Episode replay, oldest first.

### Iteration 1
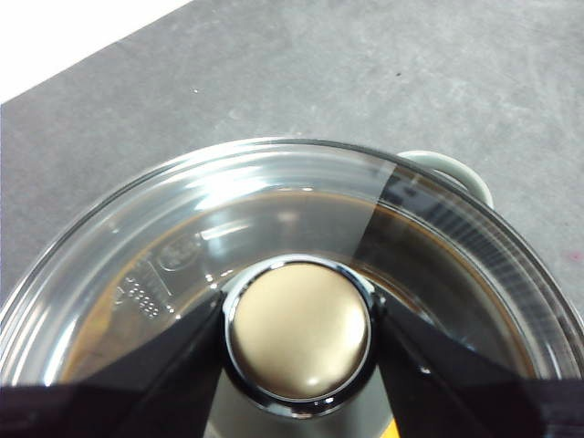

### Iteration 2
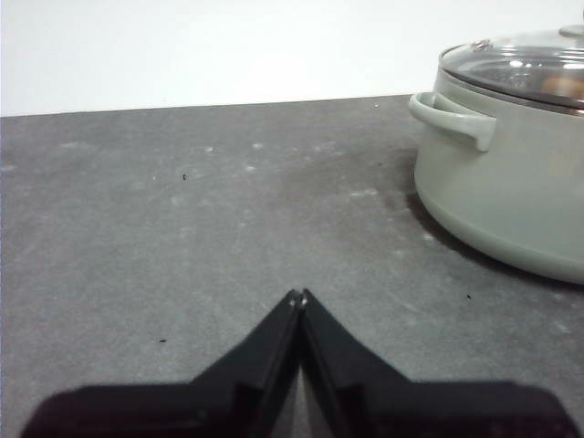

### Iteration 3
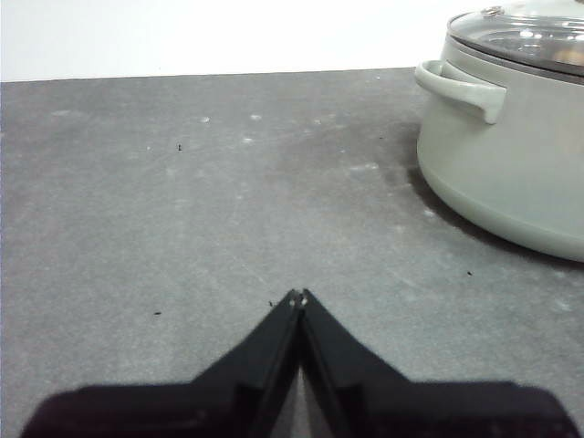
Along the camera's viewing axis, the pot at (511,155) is 11.1 inches out.
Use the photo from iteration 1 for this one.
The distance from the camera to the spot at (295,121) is 16.9 inches.
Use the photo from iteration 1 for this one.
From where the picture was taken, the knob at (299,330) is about 4.3 inches away.
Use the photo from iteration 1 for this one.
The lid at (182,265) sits 8.0 inches from the camera.
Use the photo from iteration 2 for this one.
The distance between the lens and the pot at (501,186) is 11.6 inches.
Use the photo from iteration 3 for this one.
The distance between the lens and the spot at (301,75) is 27.6 inches.
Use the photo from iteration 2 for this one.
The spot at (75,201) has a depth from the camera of 16.9 inches.
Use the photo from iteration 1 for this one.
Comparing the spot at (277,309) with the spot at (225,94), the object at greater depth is the spot at (225,94).
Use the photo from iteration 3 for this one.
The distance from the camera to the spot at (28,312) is 10.5 inches.
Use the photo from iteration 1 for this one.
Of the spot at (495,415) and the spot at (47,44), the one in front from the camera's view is the spot at (495,415).
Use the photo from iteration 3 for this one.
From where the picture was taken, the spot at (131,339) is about 9.9 inches away.
